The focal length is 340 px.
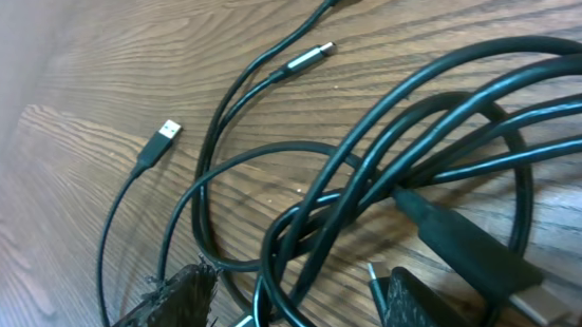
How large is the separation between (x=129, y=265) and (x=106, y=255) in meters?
0.04

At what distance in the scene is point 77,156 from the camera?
384 mm

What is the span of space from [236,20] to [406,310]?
0.25 m

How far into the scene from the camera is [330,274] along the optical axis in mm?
151

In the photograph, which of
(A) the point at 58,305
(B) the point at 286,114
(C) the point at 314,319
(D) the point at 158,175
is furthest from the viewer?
(A) the point at 58,305

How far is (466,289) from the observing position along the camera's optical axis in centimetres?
11.7

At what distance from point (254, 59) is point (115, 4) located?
377 mm

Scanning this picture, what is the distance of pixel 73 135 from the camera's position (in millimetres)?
418

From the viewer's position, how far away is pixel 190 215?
22.5 cm

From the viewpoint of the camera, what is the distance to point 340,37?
0.19m

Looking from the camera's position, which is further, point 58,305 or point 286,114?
point 58,305

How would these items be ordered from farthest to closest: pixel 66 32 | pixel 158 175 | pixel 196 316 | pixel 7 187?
pixel 66 32
pixel 7 187
pixel 158 175
pixel 196 316

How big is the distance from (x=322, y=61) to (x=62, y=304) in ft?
0.95

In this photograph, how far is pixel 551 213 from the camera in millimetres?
108

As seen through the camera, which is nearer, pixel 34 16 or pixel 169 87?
pixel 169 87

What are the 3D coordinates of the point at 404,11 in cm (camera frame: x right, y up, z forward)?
(5.8, 7.8, 17.1)

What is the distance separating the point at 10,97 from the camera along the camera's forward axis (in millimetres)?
634

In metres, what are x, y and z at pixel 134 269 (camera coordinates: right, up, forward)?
(-0.109, -0.074, 0.244)

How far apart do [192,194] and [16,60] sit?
0.65 m

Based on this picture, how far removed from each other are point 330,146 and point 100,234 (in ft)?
0.75

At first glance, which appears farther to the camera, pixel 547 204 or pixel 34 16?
pixel 34 16

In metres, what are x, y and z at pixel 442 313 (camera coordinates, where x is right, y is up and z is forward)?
(0.029, -0.029, 0.066)

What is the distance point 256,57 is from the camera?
0.24 m
